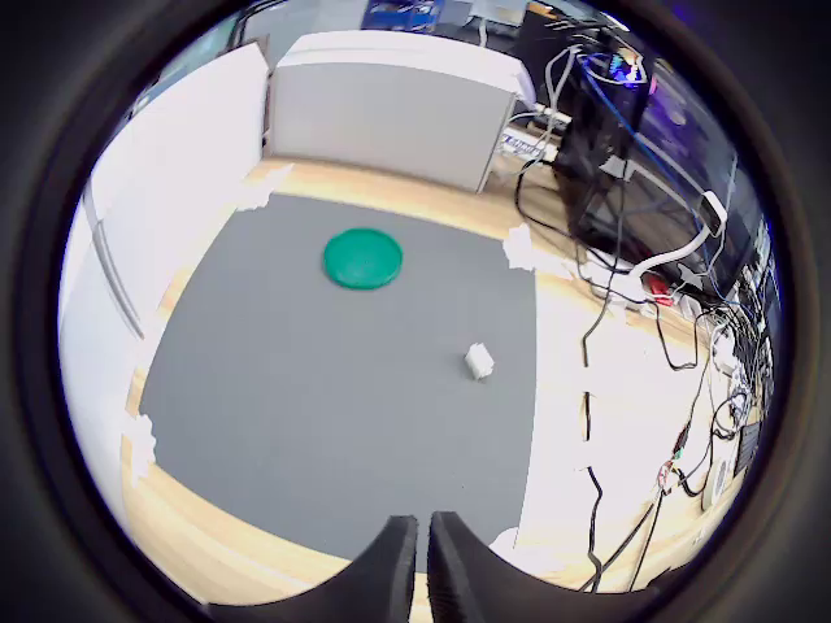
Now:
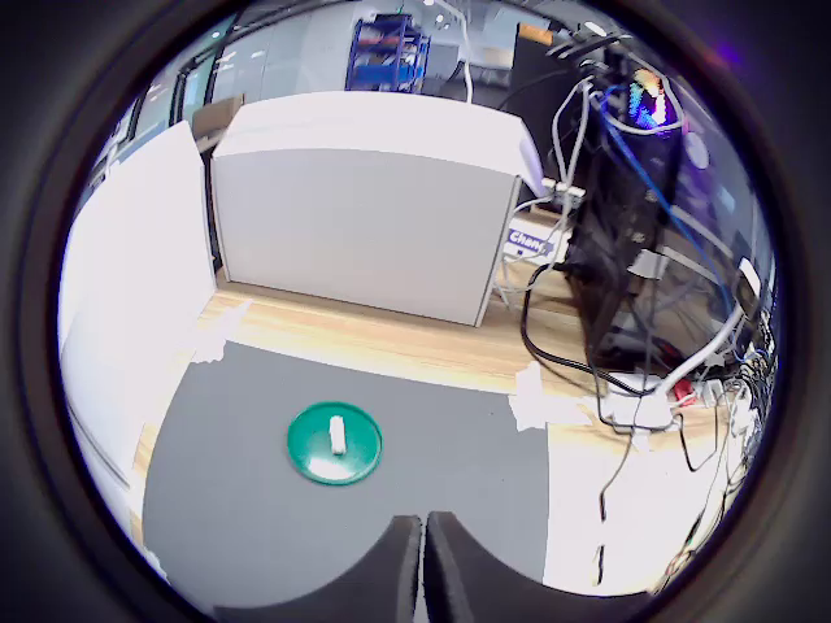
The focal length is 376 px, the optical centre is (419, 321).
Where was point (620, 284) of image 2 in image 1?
[594, 180]
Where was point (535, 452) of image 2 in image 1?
[524, 286]
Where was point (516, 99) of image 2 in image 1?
[518, 49]
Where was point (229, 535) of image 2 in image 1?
[254, 347]
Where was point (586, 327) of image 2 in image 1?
[568, 210]
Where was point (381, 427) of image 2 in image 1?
[401, 248]
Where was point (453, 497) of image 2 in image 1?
[458, 307]
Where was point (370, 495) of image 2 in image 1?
[390, 298]
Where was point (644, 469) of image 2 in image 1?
[621, 334]
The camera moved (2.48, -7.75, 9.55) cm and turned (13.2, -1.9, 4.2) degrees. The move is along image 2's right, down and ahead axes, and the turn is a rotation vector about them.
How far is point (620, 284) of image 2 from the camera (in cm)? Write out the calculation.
Match in image 1: (594, 180)
Lens distortion: too large to triangulate
Depth ~ 33.6 cm
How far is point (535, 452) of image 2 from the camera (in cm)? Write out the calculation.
Match in image 1: (524, 286)
Lens distortion: too large to triangulate
Depth ~ 30.6 cm
